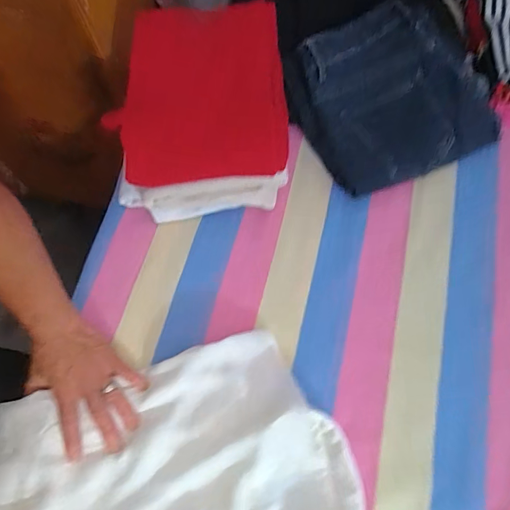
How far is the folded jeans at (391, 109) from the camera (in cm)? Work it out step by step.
Endpoints: (303, 135), (468, 59)
Actual size ≈ 25.4 cm
Apparent size = sqrt((468 - 303)^2 + (135 - 59)^2) = 182 px
Focal length ≈ 400 px
Depth = focal length * actual size / apparent size = 400 * 25.4 / 182 = 55.8 cm
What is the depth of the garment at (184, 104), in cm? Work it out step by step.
Endpoints: (181, 7), (181, 184)
Actual size ≈ 22.3 cm
Apparent size = 184 - 7 = 177 px
Depth = focal length * actual size / apparent size = 400 * 22.3 / 177 = 50.4 cm
